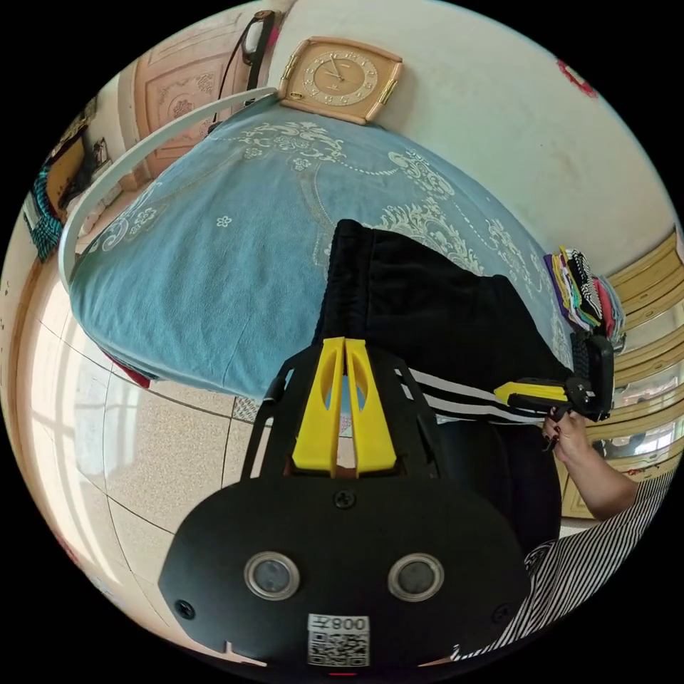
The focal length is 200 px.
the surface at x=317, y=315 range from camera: 21 centimeters
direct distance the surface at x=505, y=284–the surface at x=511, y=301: 4 centimeters
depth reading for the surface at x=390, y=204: 30 centimeters
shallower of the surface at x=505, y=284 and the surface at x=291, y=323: the surface at x=291, y=323
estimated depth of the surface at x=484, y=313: 27 centimeters
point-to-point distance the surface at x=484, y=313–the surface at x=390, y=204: 25 centimeters
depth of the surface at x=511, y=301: 30 centimeters
